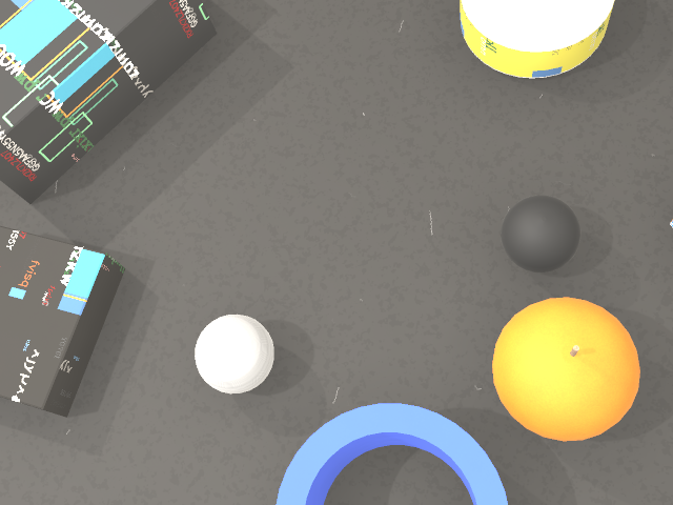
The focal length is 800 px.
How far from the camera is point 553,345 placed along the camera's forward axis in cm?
34.8

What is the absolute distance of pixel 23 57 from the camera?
444 mm

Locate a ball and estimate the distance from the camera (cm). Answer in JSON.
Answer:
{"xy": [541, 234], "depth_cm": 38.9}

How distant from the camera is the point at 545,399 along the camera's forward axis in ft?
1.136

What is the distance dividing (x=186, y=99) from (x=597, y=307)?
274mm

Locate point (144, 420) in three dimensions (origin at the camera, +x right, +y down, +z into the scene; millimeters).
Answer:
(-102, 89, 425)

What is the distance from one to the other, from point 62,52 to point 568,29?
0.907 ft

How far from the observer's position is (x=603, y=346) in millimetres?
346

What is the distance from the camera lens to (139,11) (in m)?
0.444

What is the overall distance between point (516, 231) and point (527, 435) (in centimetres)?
10.0

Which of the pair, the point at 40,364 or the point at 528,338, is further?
the point at 40,364

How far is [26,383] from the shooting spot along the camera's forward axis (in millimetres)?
411

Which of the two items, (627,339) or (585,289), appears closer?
(627,339)

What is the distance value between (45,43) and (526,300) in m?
0.299

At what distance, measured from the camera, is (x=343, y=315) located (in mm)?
429

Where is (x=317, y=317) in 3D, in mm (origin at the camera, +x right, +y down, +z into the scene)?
(-10, 35, 431)

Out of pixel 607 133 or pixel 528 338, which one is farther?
pixel 607 133

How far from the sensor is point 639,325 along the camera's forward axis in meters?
0.405
